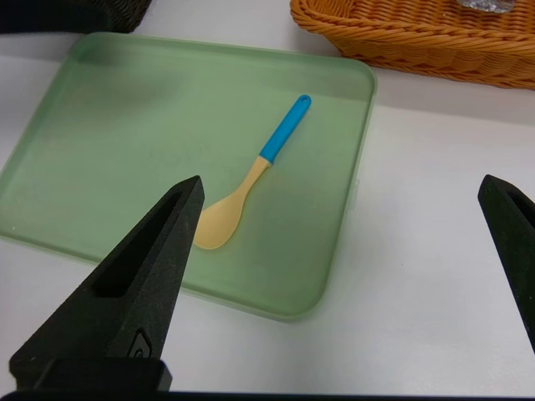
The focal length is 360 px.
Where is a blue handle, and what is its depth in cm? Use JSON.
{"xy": [299, 107], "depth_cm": 35.7}
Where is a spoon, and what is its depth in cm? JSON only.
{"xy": [220, 216], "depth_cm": 34.3}
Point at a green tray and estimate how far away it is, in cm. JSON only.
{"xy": [161, 112], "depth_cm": 40.5}
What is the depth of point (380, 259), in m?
0.315
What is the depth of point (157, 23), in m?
0.458
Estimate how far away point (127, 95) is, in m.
0.421
